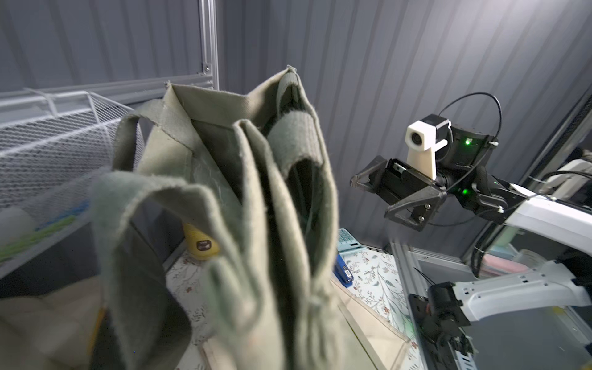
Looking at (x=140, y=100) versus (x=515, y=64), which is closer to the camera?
(x=140, y=100)

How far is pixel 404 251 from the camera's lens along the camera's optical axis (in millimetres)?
800

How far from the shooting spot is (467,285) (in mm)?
482

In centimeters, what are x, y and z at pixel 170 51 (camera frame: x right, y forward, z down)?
(-29.3, 48.4, -29.2)

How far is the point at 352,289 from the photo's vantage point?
2.082ft

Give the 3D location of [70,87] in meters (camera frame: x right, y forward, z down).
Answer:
(-0.338, 0.310, -0.137)

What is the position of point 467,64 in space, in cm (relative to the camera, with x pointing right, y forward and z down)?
(43.7, 52.7, -28.7)

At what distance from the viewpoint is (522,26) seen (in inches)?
18.81

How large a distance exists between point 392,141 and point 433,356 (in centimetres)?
54.2

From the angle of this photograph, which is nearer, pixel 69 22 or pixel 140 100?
pixel 69 22

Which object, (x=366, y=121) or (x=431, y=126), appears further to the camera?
(x=366, y=121)

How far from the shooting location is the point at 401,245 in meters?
0.82

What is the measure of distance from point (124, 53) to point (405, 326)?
87.2 cm

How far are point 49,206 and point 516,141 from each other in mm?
981

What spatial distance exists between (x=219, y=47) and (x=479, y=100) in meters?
0.74

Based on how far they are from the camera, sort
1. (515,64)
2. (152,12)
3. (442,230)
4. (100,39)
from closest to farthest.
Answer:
(100,39), (152,12), (515,64), (442,230)

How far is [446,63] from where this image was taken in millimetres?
534

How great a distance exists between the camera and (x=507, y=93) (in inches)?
21.25

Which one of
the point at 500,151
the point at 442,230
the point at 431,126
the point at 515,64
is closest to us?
the point at 431,126

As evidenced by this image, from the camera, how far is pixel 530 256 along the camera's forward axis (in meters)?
0.82

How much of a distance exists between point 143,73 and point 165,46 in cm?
9.2

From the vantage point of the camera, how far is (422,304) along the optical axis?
61.3 centimetres

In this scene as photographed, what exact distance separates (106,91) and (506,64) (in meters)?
0.87
